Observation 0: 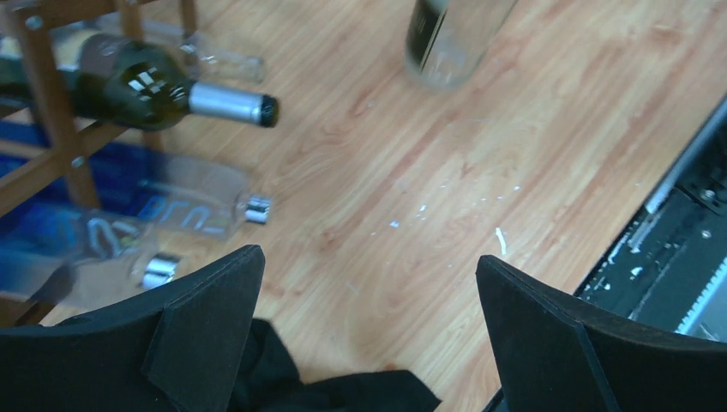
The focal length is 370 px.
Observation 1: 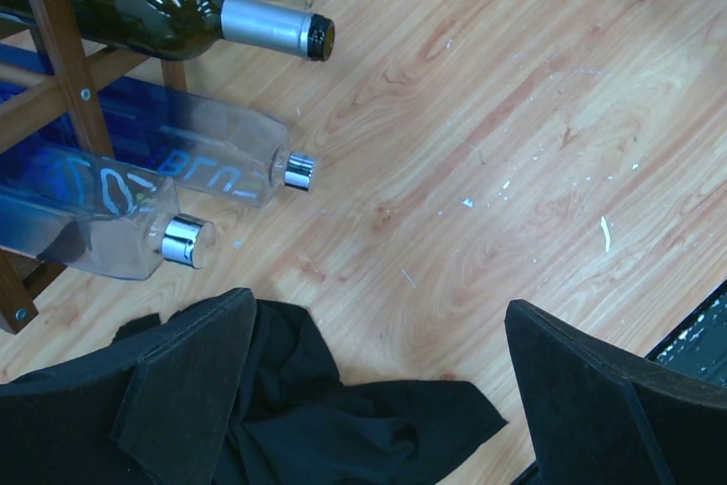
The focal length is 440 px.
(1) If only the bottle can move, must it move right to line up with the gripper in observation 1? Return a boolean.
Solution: True
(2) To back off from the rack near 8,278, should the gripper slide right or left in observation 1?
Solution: Right.
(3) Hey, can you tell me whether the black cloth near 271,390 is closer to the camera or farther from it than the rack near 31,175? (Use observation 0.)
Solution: Farther.
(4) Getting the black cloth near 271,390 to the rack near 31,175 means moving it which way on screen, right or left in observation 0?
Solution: Left.
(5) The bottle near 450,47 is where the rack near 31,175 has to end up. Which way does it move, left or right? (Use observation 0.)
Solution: Right.
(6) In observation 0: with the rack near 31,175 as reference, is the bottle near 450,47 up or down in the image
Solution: Up.
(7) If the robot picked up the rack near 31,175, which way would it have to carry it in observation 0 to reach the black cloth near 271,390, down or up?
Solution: Down.
